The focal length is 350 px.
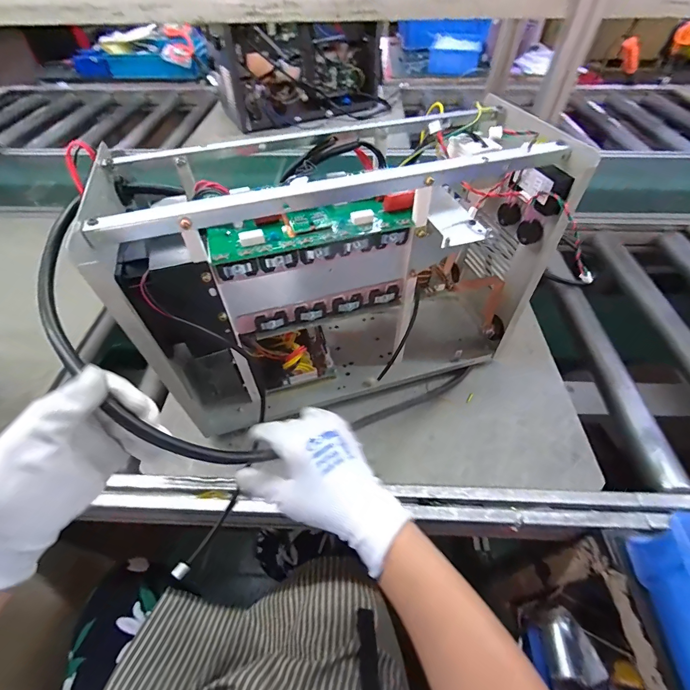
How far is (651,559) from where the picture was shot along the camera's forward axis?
35.2cm

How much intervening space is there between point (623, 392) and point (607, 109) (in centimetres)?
158.6

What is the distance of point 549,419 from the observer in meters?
0.504

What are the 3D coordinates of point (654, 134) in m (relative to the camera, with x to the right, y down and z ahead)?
(1.328, -0.904, 1.521)

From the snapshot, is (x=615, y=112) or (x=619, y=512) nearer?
(x=619, y=512)

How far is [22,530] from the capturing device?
0.240m

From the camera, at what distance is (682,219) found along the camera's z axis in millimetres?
904

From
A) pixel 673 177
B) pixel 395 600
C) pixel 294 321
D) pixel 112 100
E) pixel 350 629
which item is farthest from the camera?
pixel 112 100

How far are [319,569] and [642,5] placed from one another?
3.321 feet

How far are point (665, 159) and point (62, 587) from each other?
74.39 inches

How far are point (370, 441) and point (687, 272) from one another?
813 mm

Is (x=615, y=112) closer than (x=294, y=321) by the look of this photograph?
No

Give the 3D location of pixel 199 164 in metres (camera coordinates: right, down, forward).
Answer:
(-0.151, -0.187, 0.367)

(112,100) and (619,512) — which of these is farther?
(112,100)

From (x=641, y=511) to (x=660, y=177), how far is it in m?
1.223

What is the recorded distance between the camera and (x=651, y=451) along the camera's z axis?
493mm

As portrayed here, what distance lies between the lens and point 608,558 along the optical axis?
39.0 cm

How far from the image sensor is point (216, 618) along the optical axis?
21.38 inches

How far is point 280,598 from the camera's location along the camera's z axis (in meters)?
0.547

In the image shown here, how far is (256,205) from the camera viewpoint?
29.8 centimetres

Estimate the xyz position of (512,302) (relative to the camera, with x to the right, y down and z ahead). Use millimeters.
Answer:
(223, -56, 472)

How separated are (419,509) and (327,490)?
0.180 metres

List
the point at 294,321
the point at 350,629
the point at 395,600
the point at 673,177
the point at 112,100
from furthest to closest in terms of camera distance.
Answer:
the point at 112,100, the point at 673,177, the point at 350,629, the point at 294,321, the point at 395,600
